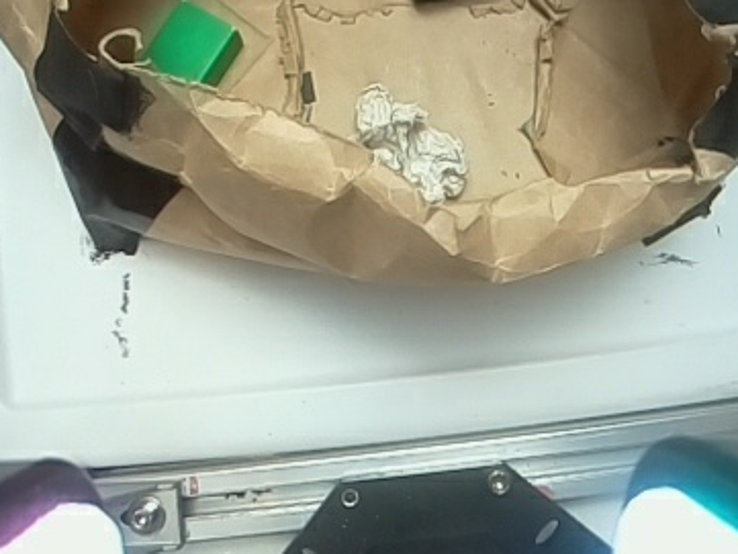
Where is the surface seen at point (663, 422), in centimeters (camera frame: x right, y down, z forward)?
(12.5, 6.2, 28.7)

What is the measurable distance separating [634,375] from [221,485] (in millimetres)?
180

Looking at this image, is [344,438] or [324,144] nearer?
[324,144]

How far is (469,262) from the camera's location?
187mm

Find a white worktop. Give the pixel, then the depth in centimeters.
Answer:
(403,336), 28.8 centimeters

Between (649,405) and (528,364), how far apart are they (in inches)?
2.13

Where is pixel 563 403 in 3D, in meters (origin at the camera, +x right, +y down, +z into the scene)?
(0.082, 0.053, 0.286)

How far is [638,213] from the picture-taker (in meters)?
0.185

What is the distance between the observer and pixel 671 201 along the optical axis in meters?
0.185

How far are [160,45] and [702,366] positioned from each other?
0.875 feet

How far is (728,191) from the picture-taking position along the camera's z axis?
0.293 meters

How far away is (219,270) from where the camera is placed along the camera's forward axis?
29.0 centimetres

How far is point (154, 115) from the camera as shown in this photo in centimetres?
17.7

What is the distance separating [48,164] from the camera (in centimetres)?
29.4

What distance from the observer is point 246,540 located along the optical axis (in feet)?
0.919

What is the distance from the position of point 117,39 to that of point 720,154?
16.3 cm
